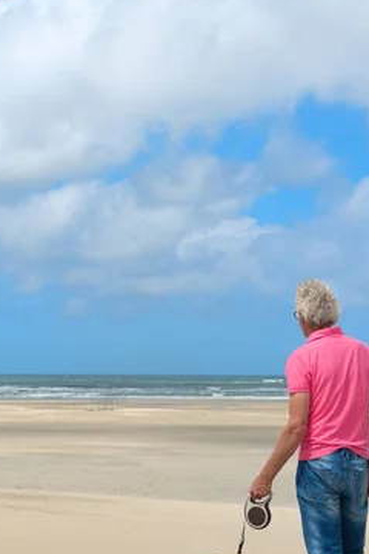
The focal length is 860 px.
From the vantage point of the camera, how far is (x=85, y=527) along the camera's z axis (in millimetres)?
8398

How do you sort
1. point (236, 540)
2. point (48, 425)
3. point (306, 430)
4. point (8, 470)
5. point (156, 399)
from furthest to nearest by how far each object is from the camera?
point (156, 399)
point (48, 425)
point (8, 470)
point (236, 540)
point (306, 430)

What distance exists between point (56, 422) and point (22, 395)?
27967 millimetres

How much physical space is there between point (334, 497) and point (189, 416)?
28.8m

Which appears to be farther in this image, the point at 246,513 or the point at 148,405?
the point at 148,405

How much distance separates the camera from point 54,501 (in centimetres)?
1037

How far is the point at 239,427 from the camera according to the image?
27.0 metres

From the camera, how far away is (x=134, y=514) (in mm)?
9225

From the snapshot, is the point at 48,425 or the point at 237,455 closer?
the point at 237,455

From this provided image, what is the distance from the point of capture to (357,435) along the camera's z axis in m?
4.71

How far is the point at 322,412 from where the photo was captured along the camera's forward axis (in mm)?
4686

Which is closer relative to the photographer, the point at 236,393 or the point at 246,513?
the point at 246,513

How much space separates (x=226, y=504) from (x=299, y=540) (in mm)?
2974

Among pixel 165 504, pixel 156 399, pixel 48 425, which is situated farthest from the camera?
pixel 156 399

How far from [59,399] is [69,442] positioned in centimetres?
2775

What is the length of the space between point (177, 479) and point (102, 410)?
22535mm

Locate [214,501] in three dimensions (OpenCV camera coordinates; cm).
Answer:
(40, 298, 1143)

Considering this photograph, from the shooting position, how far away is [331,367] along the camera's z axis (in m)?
4.70

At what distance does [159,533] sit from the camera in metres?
8.18

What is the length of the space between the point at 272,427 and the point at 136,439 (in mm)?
6350

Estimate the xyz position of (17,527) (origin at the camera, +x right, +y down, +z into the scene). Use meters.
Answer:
(-1.61, 2.42, 8.31)

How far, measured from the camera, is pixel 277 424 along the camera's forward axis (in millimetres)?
28215

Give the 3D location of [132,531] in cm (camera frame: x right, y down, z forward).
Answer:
(-49, 244, 823)
